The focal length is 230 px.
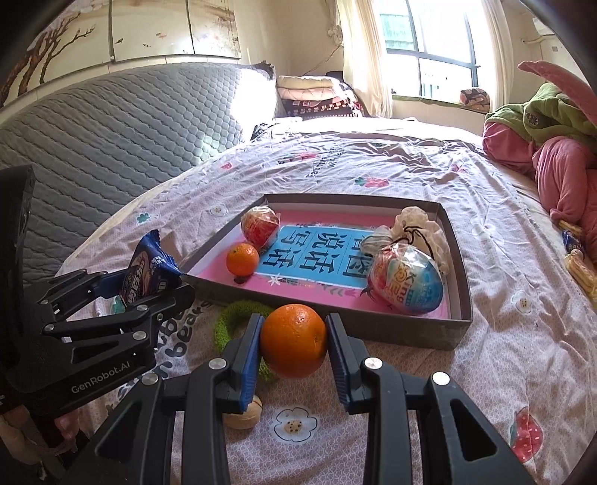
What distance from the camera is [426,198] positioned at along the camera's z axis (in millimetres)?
374

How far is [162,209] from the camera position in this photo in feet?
1.614

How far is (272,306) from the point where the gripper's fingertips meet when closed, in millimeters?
70

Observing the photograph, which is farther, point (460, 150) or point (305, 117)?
point (305, 117)

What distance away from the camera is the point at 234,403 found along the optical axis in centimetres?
6.1

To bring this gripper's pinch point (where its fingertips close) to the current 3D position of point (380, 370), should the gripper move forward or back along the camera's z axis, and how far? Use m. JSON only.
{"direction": "back", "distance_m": 0.061}

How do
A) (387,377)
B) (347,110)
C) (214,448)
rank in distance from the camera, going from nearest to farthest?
1. (214,448)
2. (387,377)
3. (347,110)

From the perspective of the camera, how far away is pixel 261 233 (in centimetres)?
28.2

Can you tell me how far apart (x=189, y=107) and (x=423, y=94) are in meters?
3.198

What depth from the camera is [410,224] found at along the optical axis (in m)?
0.219

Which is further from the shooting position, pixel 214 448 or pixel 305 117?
pixel 305 117

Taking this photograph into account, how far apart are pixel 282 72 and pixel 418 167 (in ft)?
7.874

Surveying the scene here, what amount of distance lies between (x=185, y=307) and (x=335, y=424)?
0.443 feet

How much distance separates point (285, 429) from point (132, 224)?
0.533 metres

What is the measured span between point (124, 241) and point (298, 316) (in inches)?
18.27

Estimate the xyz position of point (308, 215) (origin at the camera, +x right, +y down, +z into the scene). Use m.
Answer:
(0.019, -0.074, 0.368)

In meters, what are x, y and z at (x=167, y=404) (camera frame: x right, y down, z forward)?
(-0.044, 0.049, 0.057)

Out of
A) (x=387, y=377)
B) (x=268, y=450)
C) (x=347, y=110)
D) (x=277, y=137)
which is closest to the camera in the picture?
(x=387, y=377)

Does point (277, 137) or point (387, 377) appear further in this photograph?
point (277, 137)

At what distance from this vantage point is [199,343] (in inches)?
7.88

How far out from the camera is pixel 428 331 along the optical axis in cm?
14.9

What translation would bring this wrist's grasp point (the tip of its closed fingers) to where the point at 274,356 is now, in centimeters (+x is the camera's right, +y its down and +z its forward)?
(-1.1, 0.6, -3.3)

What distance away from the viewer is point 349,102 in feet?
5.062

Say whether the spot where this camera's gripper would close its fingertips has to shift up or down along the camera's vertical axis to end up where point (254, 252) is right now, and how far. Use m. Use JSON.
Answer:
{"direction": "up", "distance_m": 0.046}

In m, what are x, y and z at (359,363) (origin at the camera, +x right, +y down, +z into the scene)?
(0.023, 0.037, 0.075)

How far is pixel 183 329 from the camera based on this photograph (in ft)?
0.698

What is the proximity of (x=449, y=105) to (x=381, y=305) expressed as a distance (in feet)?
9.718
